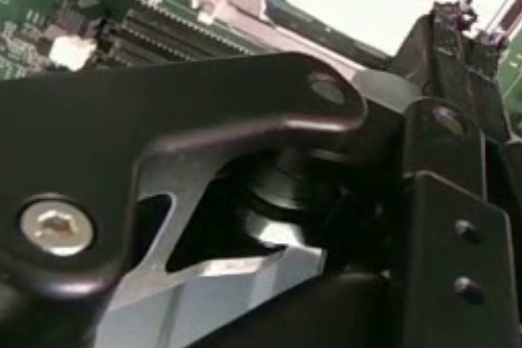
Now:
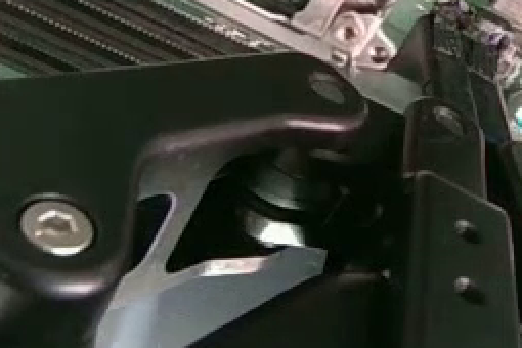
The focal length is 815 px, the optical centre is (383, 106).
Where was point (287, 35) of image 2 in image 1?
hidden
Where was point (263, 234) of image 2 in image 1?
moved
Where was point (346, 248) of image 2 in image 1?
on the gripper
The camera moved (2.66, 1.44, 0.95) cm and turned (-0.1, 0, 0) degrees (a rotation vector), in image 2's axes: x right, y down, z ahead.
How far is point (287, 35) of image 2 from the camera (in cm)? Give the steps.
Same point in image 1: hidden, so can't triangulate
Depth: about 22.3 cm
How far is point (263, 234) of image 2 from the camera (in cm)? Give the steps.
Same point in image 1: it moved, so can't triangulate
Depth: about 11.0 cm
